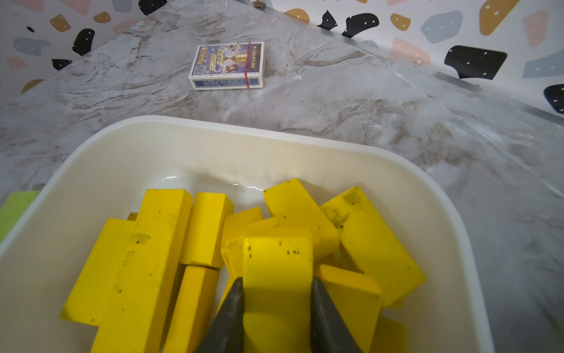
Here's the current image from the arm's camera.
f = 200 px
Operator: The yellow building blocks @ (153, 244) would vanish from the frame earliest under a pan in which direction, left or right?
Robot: Right.
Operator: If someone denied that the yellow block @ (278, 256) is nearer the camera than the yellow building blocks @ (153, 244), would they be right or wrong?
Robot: Wrong.
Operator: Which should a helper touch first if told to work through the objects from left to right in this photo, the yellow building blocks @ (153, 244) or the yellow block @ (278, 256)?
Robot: The yellow building blocks.
